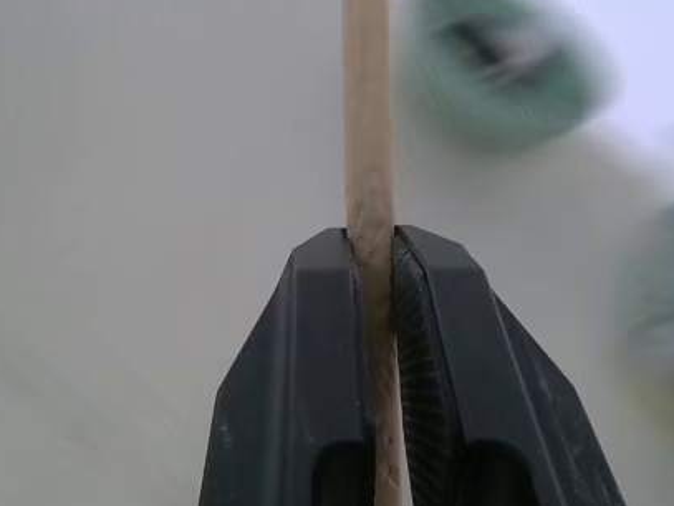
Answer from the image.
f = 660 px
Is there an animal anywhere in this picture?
No, there isn't one.
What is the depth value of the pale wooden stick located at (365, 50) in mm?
101 mm
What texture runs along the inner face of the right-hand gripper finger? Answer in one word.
Ridged
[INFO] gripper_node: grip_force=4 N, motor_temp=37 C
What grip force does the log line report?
The log line reports a grip force of 4 N.
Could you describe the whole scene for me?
Two dark gripper fingers come up from the bottom of the view and hold a long, light brown stick between them. Behind them is a pale, out-of-focus surface, with a blurry green rounded object at the upper right and another blurry greenish shape at the right edge.
